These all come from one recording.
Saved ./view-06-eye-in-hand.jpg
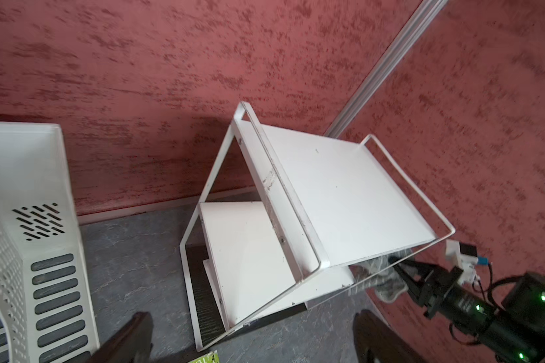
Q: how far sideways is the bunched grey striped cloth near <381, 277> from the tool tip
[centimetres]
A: right by 25.6
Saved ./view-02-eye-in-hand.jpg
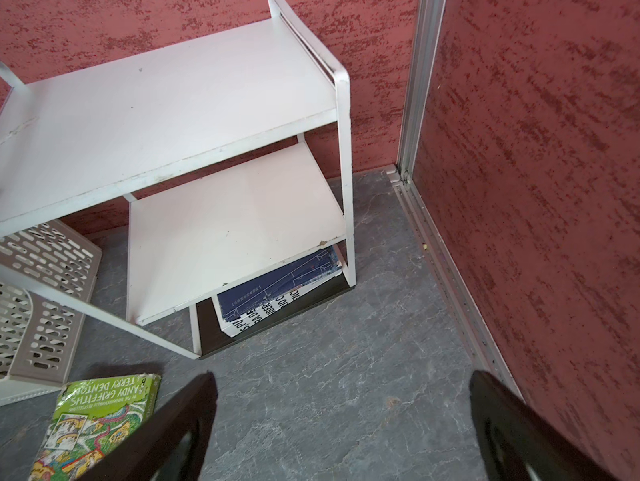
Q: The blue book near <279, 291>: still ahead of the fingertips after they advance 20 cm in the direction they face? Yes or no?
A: Yes.
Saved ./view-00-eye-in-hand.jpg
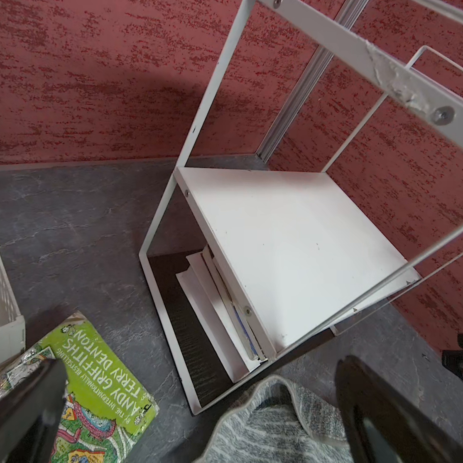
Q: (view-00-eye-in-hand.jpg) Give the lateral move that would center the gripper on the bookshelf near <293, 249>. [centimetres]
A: right by 10.0
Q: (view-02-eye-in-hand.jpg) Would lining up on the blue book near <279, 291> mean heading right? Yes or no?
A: No.
